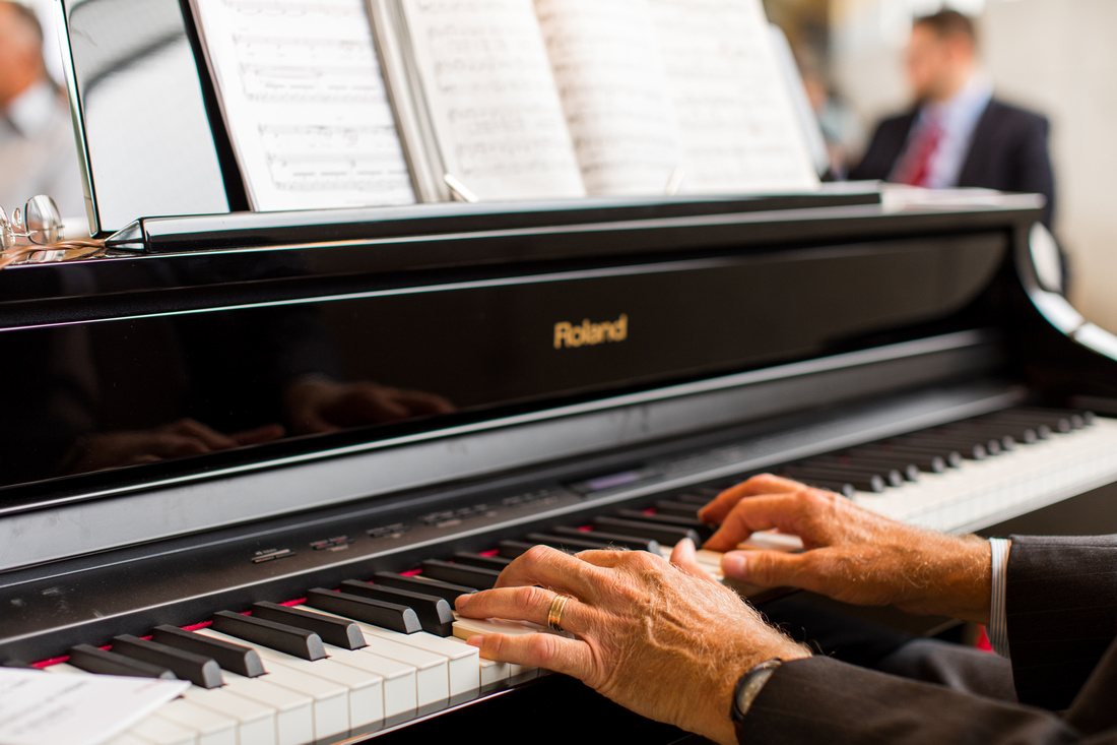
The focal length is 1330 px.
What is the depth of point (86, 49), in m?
0.773
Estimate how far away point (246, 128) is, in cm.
80.5
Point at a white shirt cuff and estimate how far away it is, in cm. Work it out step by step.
Pixel: (998, 598)
Endpoints: (998, 538), (998, 654)
Size in pixels = 654 - 538 = 116 px
True size ≈ 7.2 cm
Distance from the camera = focal length * true size / size in pixels = 1330 * 7.2 / 116 = 82.6 cm
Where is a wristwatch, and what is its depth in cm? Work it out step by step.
Pixel: (750, 689)
Endpoints: (733, 725), (774, 657)
Size in pixels = sqrt((774 - 733)^2 + (725 - 657)^2) = 79 px
True size ≈ 4.0 cm
Distance from the camera = focal length * true size / size in pixels = 1330 * 4.0 / 79 = 67.3 cm
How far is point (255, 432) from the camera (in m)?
0.759
